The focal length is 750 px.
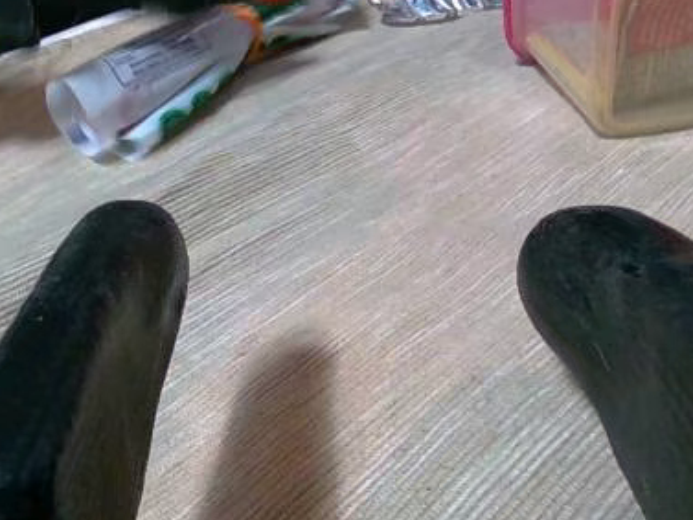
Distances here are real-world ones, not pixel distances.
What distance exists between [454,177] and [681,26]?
6.5 centimetres

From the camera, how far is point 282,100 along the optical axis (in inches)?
10.09

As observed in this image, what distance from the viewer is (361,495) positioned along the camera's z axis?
11.5 cm

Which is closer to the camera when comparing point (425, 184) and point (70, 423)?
point (70, 423)

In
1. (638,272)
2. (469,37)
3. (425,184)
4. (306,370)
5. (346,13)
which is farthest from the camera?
(346,13)

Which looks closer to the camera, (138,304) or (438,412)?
(138,304)

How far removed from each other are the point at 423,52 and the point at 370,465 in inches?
7.46

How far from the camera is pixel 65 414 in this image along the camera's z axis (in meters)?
0.061

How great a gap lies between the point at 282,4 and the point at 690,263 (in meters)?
0.253

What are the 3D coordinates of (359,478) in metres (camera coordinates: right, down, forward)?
(0.002, 0.034, 0.117)

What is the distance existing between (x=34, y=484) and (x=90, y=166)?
7.72 inches

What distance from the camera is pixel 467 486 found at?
0.113m

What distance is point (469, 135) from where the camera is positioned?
8.24 inches

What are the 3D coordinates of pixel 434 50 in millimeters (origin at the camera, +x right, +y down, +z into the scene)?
(33, -78, 271)

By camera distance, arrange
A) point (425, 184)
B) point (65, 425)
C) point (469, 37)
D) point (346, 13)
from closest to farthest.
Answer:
point (65, 425) < point (425, 184) < point (469, 37) < point (346, 13)

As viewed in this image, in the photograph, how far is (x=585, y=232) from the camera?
93 millimetres

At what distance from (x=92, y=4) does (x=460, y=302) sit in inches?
6.37

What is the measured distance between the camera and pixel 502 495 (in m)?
0.111

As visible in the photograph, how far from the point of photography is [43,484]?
5.7 cm

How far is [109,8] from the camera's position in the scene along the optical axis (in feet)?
0.773

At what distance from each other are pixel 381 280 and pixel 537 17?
0.108 m

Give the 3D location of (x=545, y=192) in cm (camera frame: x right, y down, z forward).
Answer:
(4.8, -1.6, 17.8)

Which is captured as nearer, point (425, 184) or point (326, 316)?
point (326, 316)
